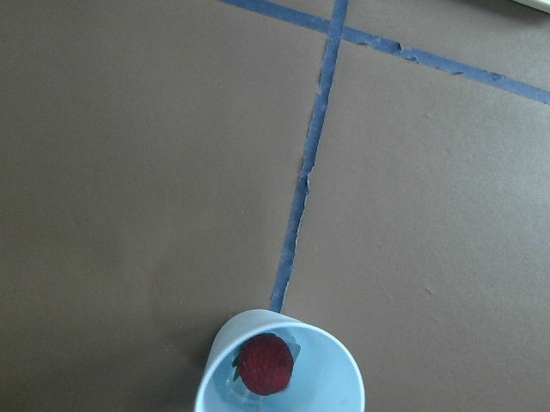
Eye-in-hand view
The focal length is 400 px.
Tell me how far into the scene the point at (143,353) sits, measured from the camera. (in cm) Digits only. 24.8
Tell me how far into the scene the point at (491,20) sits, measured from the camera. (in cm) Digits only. 30.1
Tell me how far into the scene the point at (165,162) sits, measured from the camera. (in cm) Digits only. 25.3
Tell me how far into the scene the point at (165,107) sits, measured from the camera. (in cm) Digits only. 25.4
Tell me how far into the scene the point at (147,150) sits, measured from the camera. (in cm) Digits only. 25.2
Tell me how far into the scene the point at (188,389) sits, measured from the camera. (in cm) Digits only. 25.2
